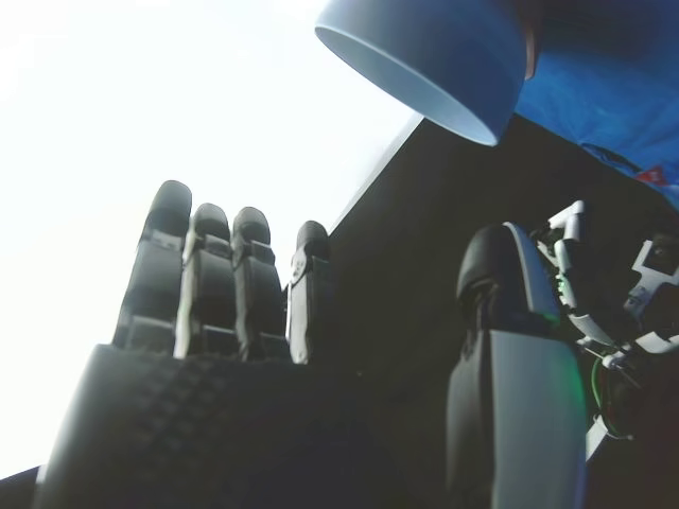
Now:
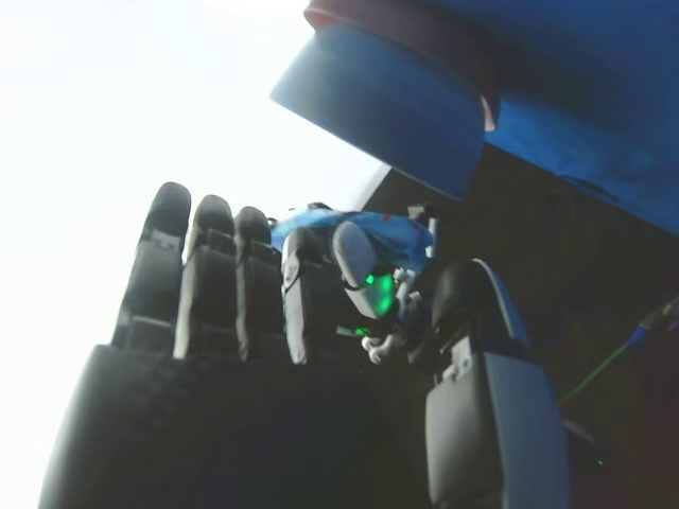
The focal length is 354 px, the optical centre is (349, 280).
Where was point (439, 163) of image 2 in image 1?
[483, 92]
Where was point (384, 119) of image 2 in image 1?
[433, 38]
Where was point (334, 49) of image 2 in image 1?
out of view
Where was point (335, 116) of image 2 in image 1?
[384, 31]
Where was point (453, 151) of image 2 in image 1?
[497, 81]
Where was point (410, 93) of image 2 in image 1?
[459, 15]
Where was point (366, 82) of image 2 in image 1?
[416, 0]
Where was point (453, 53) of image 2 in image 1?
out of view
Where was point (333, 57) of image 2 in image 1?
out of view
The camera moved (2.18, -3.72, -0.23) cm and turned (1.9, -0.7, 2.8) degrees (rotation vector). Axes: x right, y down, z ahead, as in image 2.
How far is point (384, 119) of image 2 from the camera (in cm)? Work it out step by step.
In image 1: (433, 38)
Lens distortion: small
With the camera's turn undone = (433, 38) rotated by (-1.9, 0.7, -2.8) degrees = (424, 50)
Disparity in y = 50 − 119 = -69 px
Pixels from centre = 50 − 280 = -230 px
Depth = (focal length × move down − pixels from centre × move ahead) / disparity = (354 × (-3.72) − (-230) × (-0.23)) / (-69) = (-1316.88 − 52.9) / (-69) = -1369.78 / (-69) = 19.9 cm
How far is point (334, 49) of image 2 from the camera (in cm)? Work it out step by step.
In image 1: out of view, so can't triangulate
Depth ≈ 20.1 cm
